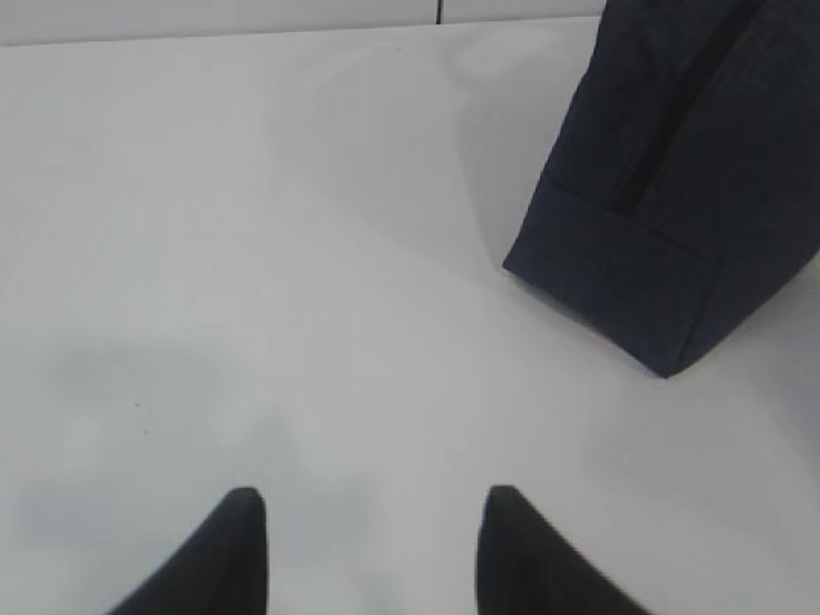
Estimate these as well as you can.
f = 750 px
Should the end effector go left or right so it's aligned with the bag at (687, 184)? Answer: Right, no doubt.
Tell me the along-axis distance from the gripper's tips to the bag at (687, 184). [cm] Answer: Something like 26.9 centimeters.
